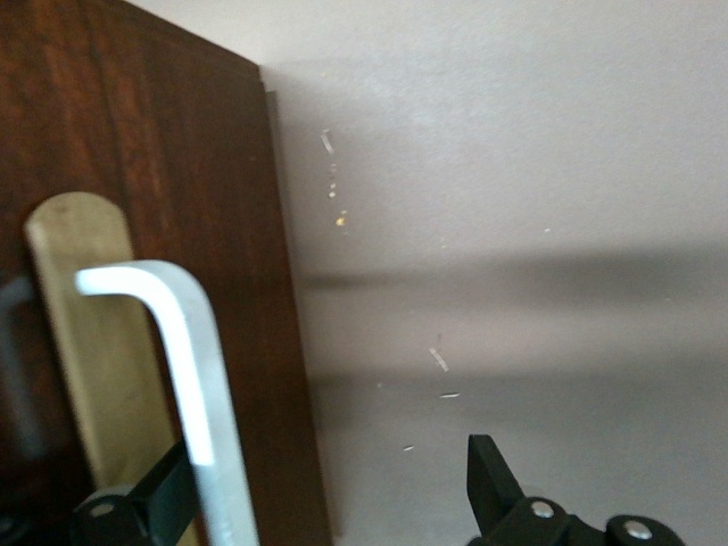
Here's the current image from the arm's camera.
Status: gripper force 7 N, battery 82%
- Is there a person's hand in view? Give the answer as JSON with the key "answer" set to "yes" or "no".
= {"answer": "no"}
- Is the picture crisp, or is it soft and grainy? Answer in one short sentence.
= The picture is somewhat soft and grainy.
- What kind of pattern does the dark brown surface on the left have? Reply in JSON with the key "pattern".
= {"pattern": "wood grain"}
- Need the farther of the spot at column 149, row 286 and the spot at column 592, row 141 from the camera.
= spot at column 592, row 141
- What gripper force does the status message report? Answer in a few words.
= 7 N
